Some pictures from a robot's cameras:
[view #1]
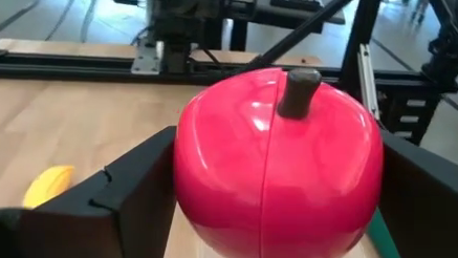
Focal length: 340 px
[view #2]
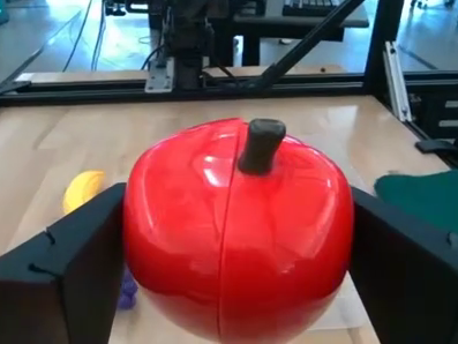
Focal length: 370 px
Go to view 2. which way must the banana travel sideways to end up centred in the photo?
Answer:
Right
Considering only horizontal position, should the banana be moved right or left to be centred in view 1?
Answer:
Right
